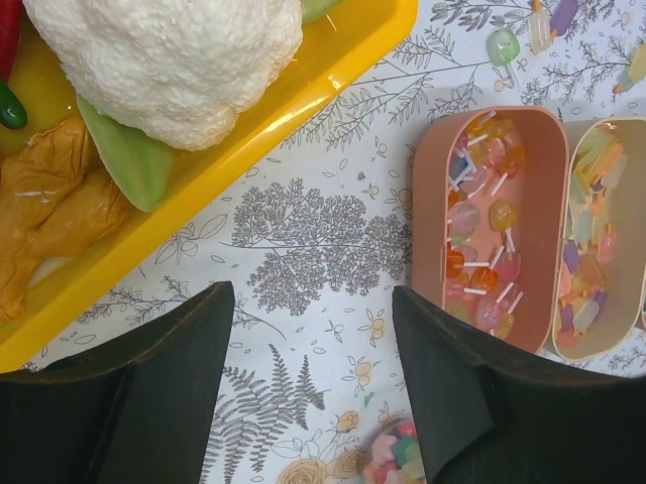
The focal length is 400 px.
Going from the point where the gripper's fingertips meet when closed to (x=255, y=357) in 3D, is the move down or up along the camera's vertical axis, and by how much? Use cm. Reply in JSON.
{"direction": "down", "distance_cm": 5.7}

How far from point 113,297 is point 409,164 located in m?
0.206

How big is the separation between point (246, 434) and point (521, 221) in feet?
0.848

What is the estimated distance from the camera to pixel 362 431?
0.310 meters

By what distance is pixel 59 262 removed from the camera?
0.632 feet

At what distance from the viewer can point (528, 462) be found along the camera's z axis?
0.060m

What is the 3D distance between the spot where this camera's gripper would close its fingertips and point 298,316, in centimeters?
12.4

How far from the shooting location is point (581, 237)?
0.337 metres

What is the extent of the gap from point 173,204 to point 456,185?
6.82 inches

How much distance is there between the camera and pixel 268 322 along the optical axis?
26.3 cm

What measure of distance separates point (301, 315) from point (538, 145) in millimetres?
205

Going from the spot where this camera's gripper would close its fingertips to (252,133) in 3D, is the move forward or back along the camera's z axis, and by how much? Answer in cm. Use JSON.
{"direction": "forward", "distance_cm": 2.3}

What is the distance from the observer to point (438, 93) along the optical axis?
27.0 cm

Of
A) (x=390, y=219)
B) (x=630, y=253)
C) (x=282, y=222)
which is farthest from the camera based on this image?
(x=630, y=253)

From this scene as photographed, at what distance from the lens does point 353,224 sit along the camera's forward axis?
0.883ft

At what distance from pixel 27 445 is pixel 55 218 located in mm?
158

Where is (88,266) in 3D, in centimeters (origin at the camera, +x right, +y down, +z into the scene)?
(-9.8, 0.9, 16.9)

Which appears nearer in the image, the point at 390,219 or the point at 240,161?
the point at 240,161

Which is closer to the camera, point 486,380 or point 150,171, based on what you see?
point 486,380

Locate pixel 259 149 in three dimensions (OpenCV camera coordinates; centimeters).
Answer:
(-2.4, -4.2, 17.5)

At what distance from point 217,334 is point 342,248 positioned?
0.496 ft

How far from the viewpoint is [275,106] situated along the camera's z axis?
18.2 cm

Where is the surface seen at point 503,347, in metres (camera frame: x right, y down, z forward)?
(0.042, 0.023, 0.088)

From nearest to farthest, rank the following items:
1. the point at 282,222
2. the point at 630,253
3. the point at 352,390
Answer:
1. the point at 282,222
2. the point at 352,390
3. the point at 630,253

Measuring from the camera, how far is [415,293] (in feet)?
0.430

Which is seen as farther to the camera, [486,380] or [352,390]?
[352,390]

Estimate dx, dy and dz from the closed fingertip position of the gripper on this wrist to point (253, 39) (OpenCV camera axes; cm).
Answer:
(-2.2, -9.6, 0.0)
